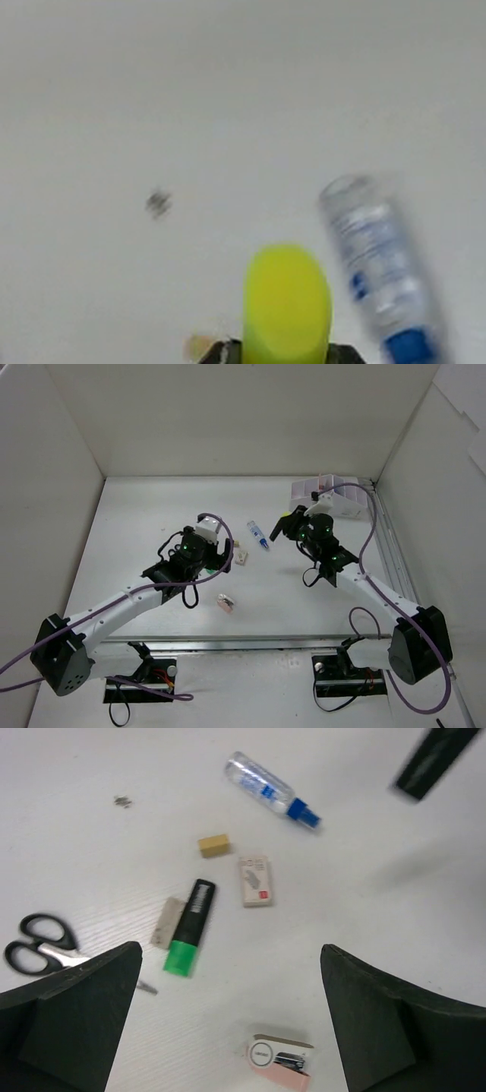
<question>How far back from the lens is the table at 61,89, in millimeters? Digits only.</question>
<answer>587</answer>
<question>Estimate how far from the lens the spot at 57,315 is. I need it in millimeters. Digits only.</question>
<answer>481</answer>
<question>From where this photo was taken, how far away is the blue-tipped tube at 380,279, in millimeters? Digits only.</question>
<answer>347</answer>
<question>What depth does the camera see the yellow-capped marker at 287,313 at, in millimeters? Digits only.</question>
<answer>119</answer>
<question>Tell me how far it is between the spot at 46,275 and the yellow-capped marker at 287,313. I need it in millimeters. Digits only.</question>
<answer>410</answer>
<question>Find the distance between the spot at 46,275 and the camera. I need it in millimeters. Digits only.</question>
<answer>502</answer>
